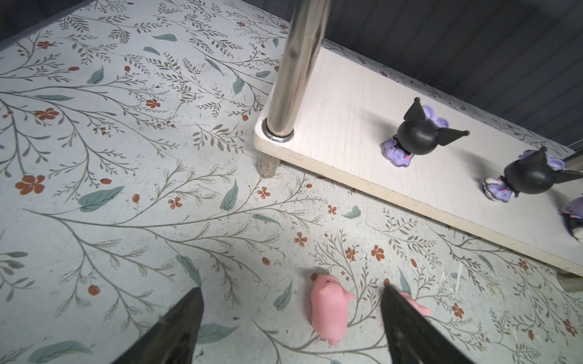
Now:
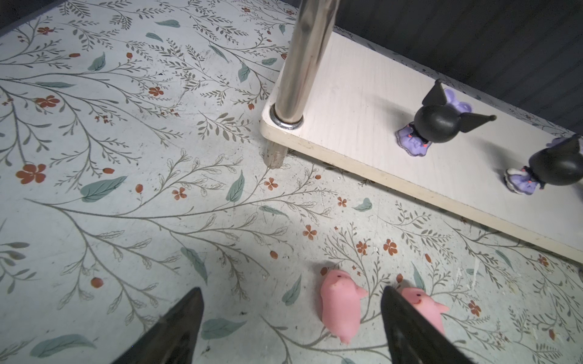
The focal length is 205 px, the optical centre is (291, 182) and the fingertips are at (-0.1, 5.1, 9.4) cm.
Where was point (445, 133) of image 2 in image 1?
[425, 146]
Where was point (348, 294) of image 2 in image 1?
[336, 299]
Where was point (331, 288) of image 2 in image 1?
[320, 293]
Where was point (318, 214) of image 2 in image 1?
[309, 222]
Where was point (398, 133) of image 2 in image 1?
[383, 145]
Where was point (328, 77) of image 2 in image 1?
[318, 92]
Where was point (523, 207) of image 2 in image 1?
[500, 214]
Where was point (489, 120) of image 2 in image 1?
[463, 135]
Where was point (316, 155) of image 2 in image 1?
[306, 166]
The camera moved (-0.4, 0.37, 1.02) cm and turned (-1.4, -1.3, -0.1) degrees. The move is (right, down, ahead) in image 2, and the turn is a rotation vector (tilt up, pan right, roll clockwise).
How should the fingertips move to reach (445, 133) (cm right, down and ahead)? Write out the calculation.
Same point in image 1: (425, 146)
Lens distortion: small
Corrected for the turn = (425, 146) rotated by (1.4, 1.3, 0.1) degrees = (432, 140)
Shift in x = 432 - 445 = -13 px
Pixels from centre = 432 - 291 = 141 px
Depth = (focal length * move right - pixels from centre * move ahead) / shift = (205 * (-0.4) - 141 * 1.02) / (-13) = (-82 - 143.82) / (-13) = -225.82 / (-13) = 17.4 cm
Right of the camera ~ 13.0 cm
Down from the camera ~ -3.9 cm
Offset = (right, down, depth) - fingertips = (13.0, -3.9, 17.4) - (-0.1, 5.1, 9.4) = (13.1, -9.0, 8.0) cm
Would the fingertips close on that exact spot? no
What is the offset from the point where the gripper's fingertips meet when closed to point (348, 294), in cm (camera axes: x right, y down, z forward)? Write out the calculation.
Same point in image 1: (336, 299)
Lens distortion: small
Corrected for the turn = (336, 299) rotated by (1.4, 1.3, 0.1) degrees = (340, 293)
Shift in x = 340 - 348 = -8 px, too small to triangulate
Depth ~ 16.2 cm
Right of the camera ~ 4.5 cm
Down from the camera ~ 8.3 cm
Offset = (right, down, depth) - fingertips = (4.5, 8.3, 16.2) - (-0.1, 5.1, 9.4) = (4.6, 3.2, 6.8) cm
Would the fingertips close on that exact spot? no
